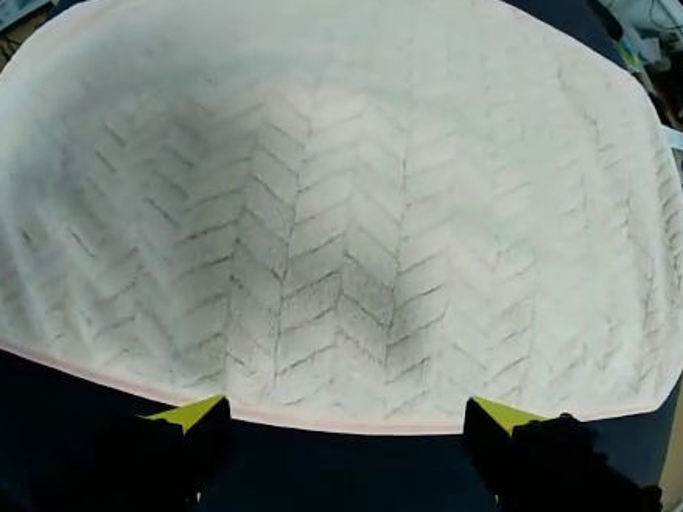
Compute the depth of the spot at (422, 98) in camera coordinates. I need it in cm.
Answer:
The distance from the camera to the spot at (422, 98) is 18cm.
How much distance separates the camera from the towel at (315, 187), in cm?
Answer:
The towel at (315, 187) is at a depth of 16cm.
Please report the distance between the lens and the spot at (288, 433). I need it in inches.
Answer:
From the lens, the spot at (288, 433) is about 5in away.
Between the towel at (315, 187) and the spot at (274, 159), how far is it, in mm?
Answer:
The spot at (274, 159) and the towel at (315, 187) sit about 27mm from each other.
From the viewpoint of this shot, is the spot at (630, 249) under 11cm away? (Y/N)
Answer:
N.
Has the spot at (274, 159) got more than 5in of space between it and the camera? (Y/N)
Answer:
Y.
